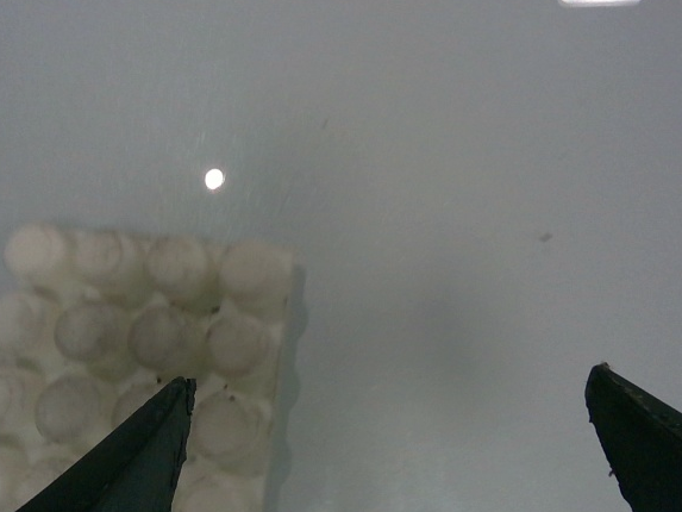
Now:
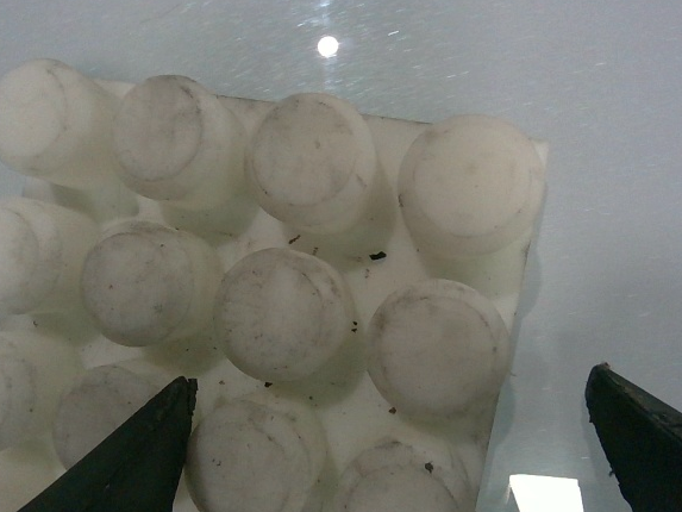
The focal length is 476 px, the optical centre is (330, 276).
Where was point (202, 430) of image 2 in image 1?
moved
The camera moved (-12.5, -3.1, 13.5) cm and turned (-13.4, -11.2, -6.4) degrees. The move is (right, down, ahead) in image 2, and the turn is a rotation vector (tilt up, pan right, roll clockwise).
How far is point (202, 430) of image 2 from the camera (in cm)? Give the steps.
In image 1: it moved, so can't triangulate
Depth ≈ 9.3 cm
